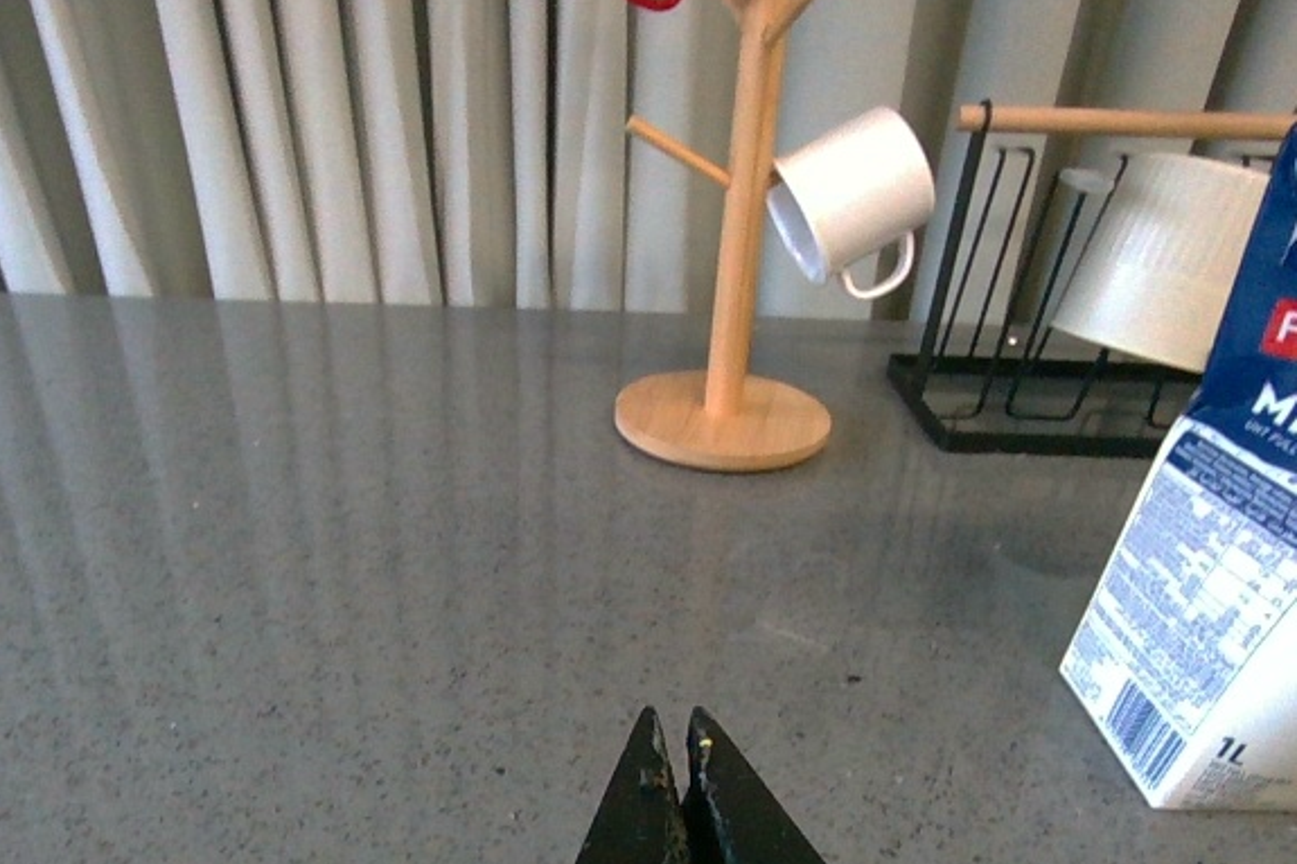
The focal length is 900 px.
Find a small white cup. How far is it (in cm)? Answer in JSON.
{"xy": [853, 195], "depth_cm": 45.2}
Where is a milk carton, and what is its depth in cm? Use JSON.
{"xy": [1203, 610], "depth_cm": 27.5}
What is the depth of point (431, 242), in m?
0.718
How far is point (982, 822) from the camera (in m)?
0.283
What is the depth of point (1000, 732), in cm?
32.0
